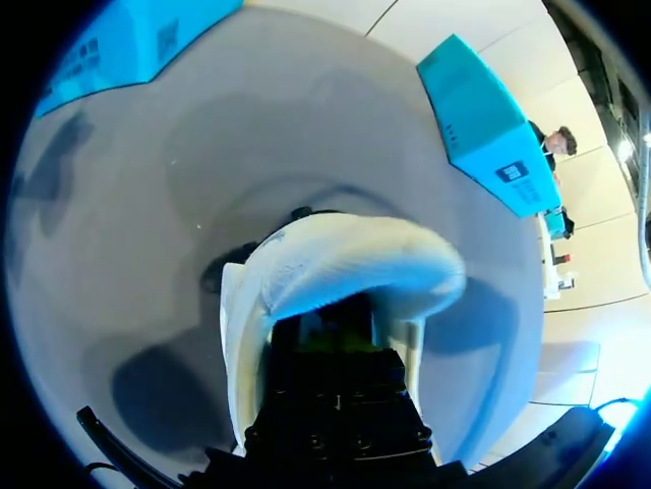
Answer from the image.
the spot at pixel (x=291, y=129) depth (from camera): 16.6 cm
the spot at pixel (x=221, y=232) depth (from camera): 12.9 cm
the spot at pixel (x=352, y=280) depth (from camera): 4.4 cm
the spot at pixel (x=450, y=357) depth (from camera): 20.6 cm
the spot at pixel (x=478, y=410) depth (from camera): 23.1 cm
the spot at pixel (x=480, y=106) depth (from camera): 20.5 cm
